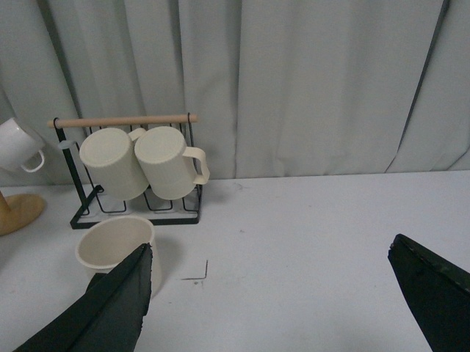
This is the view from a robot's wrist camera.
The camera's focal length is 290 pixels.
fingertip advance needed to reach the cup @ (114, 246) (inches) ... 9.0
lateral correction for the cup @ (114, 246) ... left
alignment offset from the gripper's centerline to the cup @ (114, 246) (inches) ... left: 7.0 and down: 8.4
